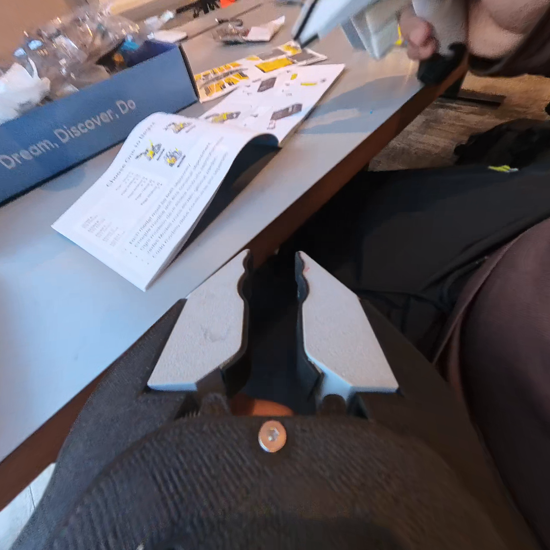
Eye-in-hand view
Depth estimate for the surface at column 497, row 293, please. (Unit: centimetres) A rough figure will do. The camera is 16cm from the surface at column 497, row 293.
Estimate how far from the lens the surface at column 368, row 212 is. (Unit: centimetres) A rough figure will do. Its depth is about 30cm.
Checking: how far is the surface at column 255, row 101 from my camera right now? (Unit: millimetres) 287mm.
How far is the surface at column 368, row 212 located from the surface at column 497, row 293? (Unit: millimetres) Close to 168mm.
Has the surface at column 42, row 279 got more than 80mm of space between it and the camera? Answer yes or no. yes
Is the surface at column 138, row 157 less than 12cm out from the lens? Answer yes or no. no
